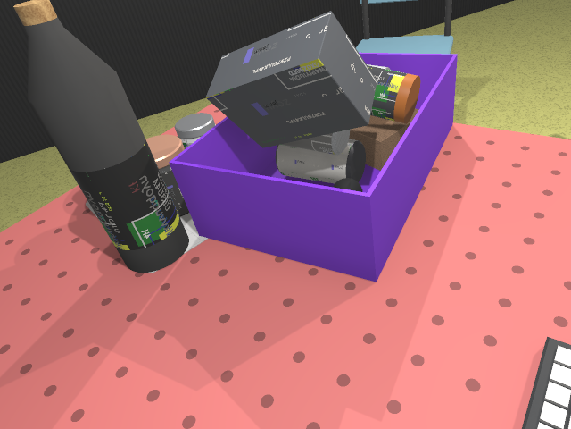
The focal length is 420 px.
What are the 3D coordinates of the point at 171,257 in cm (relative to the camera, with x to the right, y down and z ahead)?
(-14.6, 5.6, 56.0)

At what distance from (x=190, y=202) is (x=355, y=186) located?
0.216 meters

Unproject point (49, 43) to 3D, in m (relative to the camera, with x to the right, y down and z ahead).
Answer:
(-0.218, -0.159, 0.410)

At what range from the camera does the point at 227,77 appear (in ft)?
1.691

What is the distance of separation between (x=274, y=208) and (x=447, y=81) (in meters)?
0.340

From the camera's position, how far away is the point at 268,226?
1.663ft

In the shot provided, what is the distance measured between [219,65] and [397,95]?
0.238 metres

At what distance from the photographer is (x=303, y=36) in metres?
0.455

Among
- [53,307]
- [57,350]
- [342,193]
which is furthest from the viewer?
[53,307]

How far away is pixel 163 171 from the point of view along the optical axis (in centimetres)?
59.2

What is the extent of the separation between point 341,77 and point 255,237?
8.54 inches

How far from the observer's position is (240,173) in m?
0.475

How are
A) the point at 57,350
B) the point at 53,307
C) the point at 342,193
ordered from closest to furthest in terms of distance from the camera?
the point at 342,193 → the point at 57,350 → the point at 53,307

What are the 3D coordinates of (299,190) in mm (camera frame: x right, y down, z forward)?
(15, -25, 443)

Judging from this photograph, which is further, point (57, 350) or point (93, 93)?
point (57, 350)

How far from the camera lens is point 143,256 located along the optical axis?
542 millimetres

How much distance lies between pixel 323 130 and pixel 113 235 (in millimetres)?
285

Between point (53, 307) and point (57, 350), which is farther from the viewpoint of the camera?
point (53, 307)

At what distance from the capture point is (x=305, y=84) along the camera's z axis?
45.8cm

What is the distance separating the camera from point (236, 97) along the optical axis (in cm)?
51.0

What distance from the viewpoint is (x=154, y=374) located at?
436 millimetres

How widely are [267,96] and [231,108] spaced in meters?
0.060
